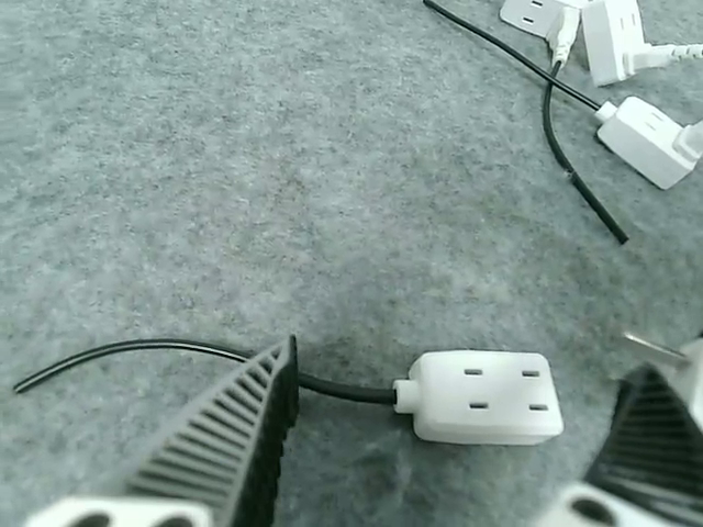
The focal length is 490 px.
| the point at (180, 178) depth estimate (cm) | 21.5 |
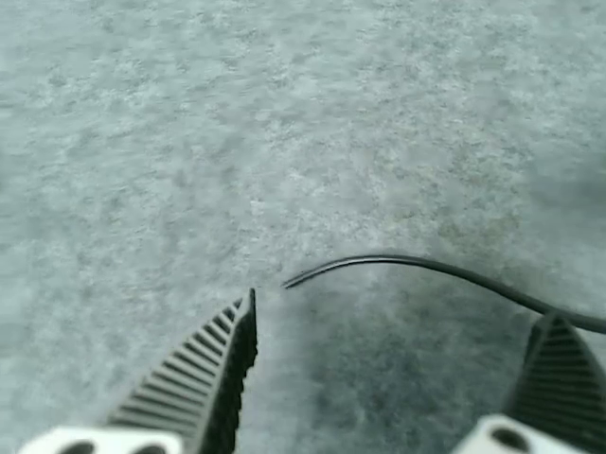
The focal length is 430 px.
| the point at (189, 120) depth estimate (cm) | 21.4 |
